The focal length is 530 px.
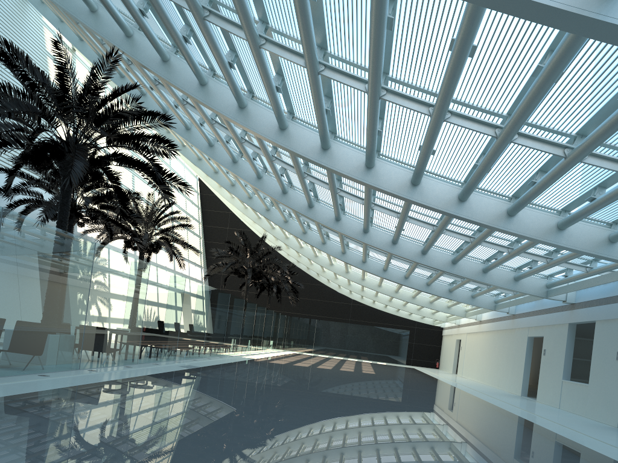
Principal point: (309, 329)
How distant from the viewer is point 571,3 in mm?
4055

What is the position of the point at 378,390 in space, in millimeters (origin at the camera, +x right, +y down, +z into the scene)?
(2020, 1771, 15249)

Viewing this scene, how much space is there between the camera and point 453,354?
114ft

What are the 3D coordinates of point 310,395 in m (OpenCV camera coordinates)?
(0.03, 1.48, 11.78)

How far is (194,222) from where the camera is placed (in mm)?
40092

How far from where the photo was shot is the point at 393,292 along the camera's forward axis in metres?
28.3

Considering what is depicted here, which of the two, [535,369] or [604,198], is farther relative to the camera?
[535,369]

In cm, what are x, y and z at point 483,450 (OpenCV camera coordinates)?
(246, 171, 744)

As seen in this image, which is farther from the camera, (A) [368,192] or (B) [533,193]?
(A) [368,192]

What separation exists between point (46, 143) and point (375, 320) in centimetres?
3213

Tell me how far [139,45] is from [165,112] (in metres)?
6.45

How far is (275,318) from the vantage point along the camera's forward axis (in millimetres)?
34361

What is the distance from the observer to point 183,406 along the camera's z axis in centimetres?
803

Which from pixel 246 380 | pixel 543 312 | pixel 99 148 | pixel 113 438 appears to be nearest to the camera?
pixel 113 438

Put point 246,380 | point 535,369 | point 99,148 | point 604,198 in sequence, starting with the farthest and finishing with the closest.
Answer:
point 535,369 → point 246,380 → point 99,148 → point 604,198

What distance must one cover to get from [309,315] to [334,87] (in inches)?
1304

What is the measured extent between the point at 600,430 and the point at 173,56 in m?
12.0

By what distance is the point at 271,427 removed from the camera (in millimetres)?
7202

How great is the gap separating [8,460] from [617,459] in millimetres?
8138

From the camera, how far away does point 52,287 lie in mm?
9557

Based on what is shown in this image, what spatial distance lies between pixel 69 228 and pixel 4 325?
10227 mm

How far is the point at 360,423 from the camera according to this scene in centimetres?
851
